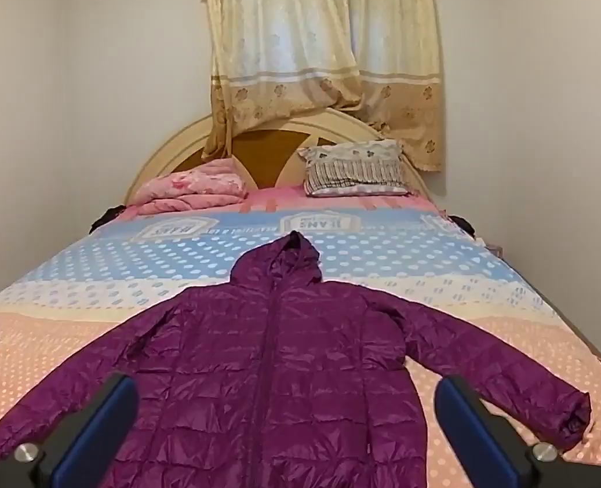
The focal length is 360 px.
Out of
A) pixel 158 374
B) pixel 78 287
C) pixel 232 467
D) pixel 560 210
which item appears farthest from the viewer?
pixel 560 210

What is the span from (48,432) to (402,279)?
2.681ft

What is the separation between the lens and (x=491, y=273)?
2.915ft

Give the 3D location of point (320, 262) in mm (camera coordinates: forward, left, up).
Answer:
(996, -57, -51)

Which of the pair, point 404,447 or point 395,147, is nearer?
point 404,447

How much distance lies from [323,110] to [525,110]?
1.25 metres

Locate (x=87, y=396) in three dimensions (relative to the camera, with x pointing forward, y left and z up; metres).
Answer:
(0.446, 0.333, -0.233)

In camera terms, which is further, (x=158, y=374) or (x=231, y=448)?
(x=158, y=374)

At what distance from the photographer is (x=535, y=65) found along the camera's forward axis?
1.49m

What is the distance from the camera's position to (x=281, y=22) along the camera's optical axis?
1865mm

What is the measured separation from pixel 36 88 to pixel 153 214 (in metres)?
1.41

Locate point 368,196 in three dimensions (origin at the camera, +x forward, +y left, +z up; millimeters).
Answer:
(1884, -368, 260)

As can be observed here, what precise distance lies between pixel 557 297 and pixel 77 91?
3400mm

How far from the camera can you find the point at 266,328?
0.64m

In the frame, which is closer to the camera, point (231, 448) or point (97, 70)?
point (231, 448)

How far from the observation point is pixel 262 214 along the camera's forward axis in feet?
5.11

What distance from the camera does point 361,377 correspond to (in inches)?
19.20

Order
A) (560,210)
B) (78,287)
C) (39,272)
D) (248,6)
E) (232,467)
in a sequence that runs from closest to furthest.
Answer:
1. (232,467)
2. (78,287)
3. (39,272)
4. (560,210)
5. (248,6)

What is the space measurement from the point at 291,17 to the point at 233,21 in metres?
0.37

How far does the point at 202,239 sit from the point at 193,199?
0.58m

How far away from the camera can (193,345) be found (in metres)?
0.57

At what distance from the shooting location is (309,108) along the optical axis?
6.624 ft

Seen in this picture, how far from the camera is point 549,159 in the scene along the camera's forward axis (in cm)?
156.9
